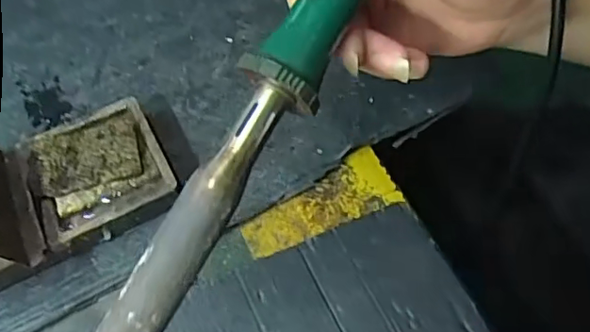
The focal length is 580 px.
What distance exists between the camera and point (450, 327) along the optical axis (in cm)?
27.8

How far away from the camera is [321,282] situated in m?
0.295

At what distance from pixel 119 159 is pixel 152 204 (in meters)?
0.031

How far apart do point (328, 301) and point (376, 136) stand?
10.5 cm

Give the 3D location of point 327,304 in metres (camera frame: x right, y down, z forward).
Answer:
(0.016, 0.069, 0.288)

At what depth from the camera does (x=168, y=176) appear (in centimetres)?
31.0

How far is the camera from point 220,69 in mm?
373

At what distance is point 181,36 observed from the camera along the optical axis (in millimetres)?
389

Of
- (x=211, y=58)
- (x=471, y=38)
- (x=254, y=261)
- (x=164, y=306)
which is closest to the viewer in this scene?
(x=164, y=306)

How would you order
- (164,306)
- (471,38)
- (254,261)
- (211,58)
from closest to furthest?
(164,306) → (471,38) → (254,261) → (211,58)

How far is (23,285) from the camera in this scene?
296 millimetres

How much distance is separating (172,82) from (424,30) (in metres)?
0.169

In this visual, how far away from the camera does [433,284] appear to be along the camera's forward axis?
0.290 metres

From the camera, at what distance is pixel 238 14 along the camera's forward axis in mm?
400

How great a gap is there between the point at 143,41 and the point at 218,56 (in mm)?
52

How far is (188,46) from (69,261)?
0.528 feet

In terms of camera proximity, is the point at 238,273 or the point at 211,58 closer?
the point at 238,273

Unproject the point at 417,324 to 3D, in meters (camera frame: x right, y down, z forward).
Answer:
(0.060, 0.077, 0.280)

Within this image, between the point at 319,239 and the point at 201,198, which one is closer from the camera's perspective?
the point at 201,198

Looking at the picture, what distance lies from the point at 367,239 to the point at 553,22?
142 mm

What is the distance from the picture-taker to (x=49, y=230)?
0.297 meters

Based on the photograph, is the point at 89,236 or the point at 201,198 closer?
the point at 201,198

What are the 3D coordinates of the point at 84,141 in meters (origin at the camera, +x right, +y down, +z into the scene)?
(-0.118, -0.014, 0.323)
